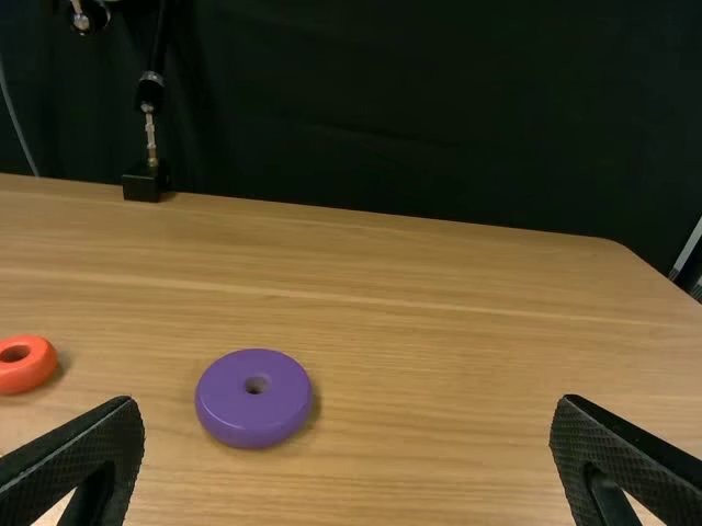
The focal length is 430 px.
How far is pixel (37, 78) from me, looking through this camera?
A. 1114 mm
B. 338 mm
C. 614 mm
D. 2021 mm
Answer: C
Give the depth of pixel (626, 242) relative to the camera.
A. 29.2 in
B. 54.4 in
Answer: A
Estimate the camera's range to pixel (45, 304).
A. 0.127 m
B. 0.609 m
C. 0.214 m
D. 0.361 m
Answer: D
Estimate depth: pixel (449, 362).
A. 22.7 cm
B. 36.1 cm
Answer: B
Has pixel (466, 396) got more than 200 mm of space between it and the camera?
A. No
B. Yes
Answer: B
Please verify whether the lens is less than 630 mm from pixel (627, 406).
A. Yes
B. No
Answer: A
